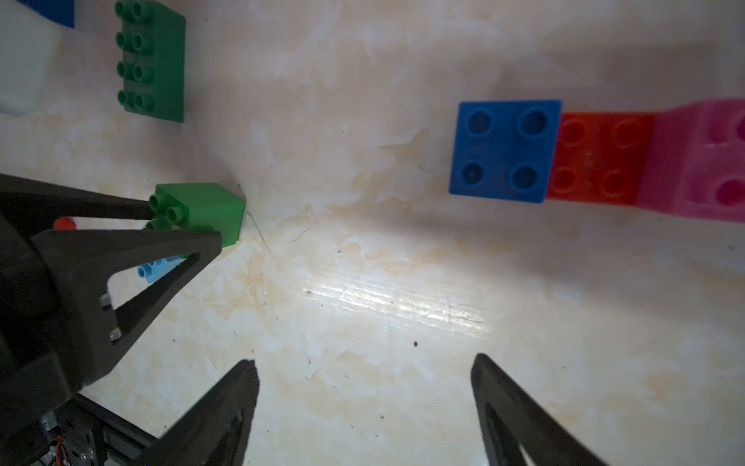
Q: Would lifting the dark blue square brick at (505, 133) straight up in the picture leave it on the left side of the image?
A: no
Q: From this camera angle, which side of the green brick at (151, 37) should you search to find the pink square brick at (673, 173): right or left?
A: right
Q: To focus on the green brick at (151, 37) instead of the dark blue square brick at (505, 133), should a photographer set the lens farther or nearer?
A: farther
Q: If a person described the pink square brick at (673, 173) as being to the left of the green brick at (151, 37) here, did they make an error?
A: yes
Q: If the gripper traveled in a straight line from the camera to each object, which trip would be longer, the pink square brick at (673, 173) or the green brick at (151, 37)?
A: the green brick
